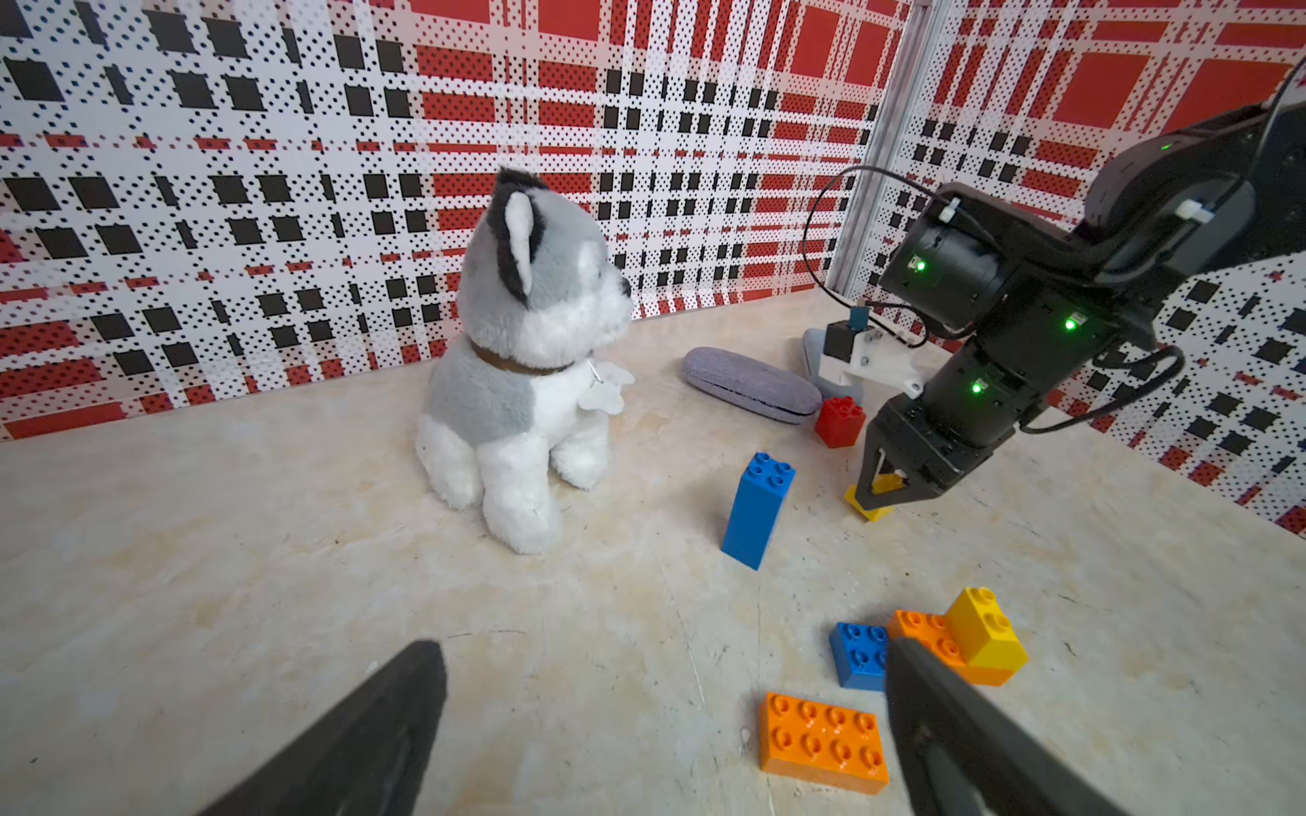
Q1. gripper aperture needed for the oblong case (cm)? Return JSON.
A1. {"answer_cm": 5.3}

Q2. Farther one, the loose orange brick at pixel column 824, row 742 or the four-stud brick at pixel column 839, row 422? Return JSON.
A2. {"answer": "four-stud brick"}

Q3. How long is the oblong case, measured along its longest visible side (cm)? Return JSON.
A3. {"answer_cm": 15.7}

Q4. Between the oblong case at pixel column 749, row 385 and the loose orange brick at pixel column 824, row 742, what's the distance (cm)? Return JSON.
A4. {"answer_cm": 31.3}

Q5. What distance is the oblong case from the camera at (cm)? Return JSON.
A5. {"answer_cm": 49.8}

